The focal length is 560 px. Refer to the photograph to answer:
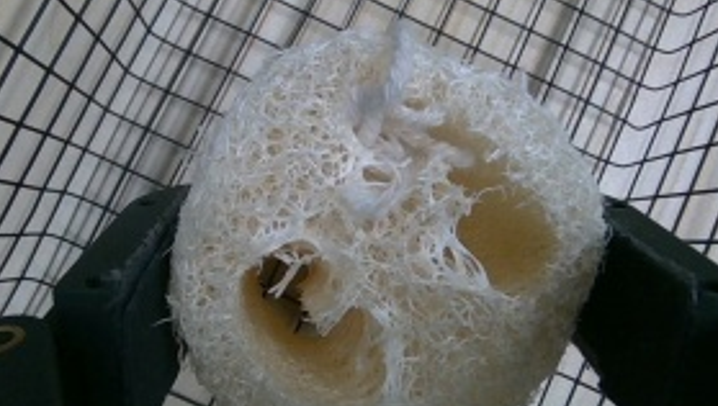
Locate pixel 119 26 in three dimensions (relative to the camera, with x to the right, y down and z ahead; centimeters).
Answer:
(-7.1, -5.2, 16.0)

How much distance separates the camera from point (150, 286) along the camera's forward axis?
0.245 feet

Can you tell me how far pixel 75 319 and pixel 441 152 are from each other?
0.163ft

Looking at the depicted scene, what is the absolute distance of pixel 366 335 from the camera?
74 millimetres

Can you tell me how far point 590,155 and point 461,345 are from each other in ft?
0.40

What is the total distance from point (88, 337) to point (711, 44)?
0.656ft

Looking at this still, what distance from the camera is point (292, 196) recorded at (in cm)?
7.0

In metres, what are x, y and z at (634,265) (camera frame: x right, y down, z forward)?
(0.038, 0.009, 0.079)

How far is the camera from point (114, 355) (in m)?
0.07

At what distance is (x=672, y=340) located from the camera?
0.07 m

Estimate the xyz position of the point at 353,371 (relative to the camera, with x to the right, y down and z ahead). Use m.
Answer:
(-0.001, 0.022, 0.075)

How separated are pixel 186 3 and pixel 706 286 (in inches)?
5.83

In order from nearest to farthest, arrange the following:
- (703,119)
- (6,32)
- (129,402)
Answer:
(129,402), (6,32), (703,119)

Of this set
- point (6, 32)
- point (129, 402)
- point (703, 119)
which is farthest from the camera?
point (703, 119)

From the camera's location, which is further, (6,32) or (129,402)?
(6,32)

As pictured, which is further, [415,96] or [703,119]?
[703,119]

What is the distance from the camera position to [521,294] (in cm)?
7.7

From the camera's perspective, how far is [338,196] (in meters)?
0.07

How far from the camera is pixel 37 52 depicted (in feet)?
0.52

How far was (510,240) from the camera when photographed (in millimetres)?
79

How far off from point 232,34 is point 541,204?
120 millimetres

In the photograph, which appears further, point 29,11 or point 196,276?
point 29,11

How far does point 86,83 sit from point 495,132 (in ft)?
0.43
